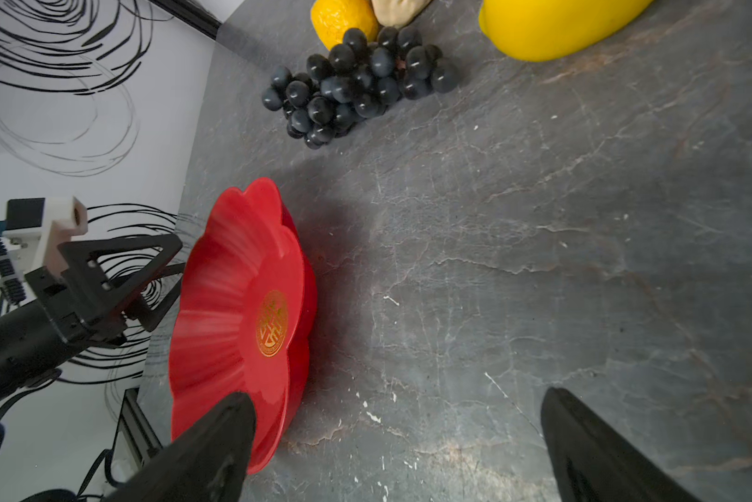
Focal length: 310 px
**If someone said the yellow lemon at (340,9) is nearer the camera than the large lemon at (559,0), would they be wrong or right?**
Wrong.

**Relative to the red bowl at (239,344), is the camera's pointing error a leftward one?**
No.

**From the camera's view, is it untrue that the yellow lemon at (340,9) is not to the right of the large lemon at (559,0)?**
No.

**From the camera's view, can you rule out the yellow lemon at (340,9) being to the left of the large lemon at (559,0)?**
No.

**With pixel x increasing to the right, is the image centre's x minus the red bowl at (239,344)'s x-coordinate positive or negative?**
Positive.

